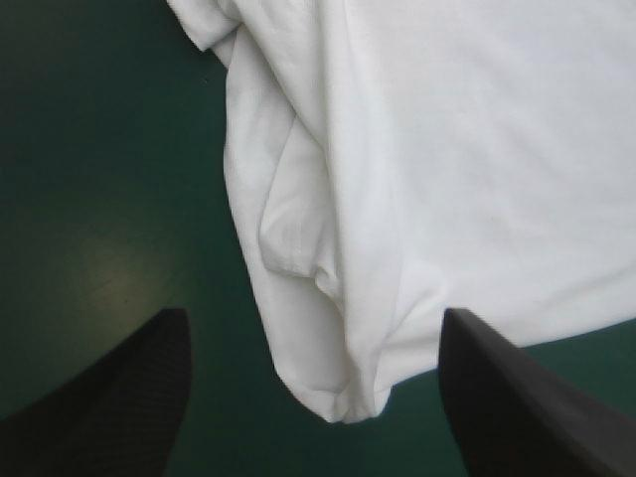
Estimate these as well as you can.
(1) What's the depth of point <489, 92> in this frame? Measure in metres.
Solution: Looks like 0.262m.
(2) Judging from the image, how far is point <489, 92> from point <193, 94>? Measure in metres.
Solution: Close to 0.158m.
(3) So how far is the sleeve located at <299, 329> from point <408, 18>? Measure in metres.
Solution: Approximately 0.177m.
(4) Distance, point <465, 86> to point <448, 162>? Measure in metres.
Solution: They're about 0.041m apart.
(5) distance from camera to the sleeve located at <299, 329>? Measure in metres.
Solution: The depth is 0.273m.
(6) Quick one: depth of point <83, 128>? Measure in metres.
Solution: Looks like 0.266m.
